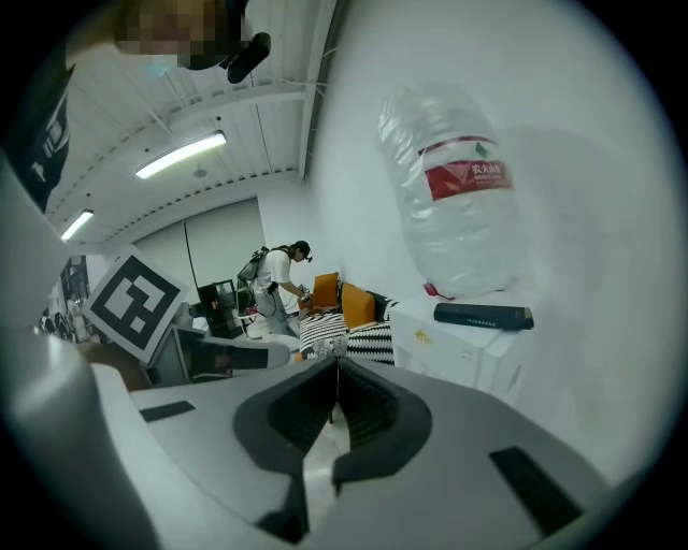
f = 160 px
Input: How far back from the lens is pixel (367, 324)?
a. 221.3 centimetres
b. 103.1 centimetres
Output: b
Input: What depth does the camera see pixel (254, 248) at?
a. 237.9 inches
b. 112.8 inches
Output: b
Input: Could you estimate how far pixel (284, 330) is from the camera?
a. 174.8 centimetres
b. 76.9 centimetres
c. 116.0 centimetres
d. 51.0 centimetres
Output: a
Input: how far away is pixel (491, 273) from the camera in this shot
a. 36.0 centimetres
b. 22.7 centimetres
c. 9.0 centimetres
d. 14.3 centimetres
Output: b
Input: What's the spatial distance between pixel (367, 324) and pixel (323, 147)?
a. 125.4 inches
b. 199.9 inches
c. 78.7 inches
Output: c
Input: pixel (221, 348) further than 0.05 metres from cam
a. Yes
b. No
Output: a
